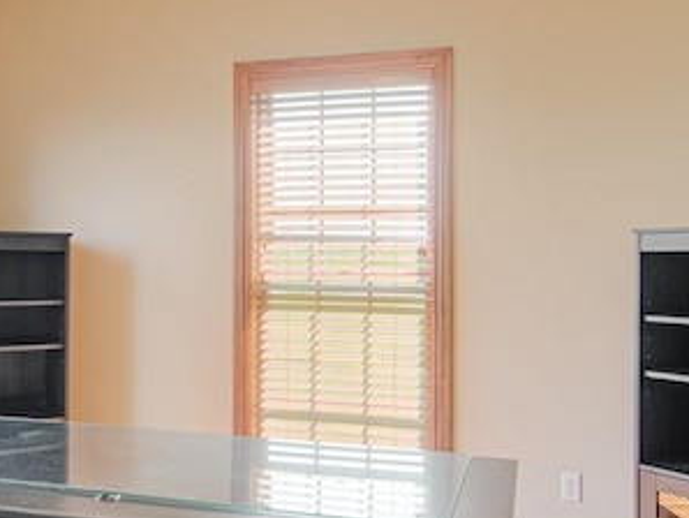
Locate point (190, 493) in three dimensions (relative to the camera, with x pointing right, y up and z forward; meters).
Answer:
(-0.36, -0.55, 1.77)

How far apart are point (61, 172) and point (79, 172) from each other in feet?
0.38

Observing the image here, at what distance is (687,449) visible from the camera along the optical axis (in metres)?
3.13

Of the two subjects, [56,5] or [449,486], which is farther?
[56,5]

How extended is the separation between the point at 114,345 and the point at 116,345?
0.01 m

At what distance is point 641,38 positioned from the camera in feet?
11.0

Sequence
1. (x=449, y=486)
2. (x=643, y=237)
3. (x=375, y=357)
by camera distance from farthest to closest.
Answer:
(x=375, y=357)
(x=643, y=237)
(x=449, y=486)

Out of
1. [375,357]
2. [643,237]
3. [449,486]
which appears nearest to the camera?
[449,486]

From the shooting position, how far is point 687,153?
329 cm

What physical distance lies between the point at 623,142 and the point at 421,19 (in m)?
1.06

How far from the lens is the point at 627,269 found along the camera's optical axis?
3339 mm

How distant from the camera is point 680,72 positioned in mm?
3311

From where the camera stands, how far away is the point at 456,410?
3499mm

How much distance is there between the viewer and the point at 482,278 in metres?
3.49

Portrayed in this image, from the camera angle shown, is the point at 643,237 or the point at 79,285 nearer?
the point at 643,237

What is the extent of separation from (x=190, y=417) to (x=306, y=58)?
6.11 ft

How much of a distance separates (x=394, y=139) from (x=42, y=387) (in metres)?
2.22

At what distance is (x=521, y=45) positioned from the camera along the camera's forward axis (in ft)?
11.4

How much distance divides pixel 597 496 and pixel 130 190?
269cm

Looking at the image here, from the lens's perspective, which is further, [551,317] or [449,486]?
[551,317]

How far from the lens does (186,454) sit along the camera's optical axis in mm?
2139

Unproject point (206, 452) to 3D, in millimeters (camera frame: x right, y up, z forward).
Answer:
(-394, -553, 2162)

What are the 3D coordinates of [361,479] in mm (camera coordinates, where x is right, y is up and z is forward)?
(42, -559, 1919)
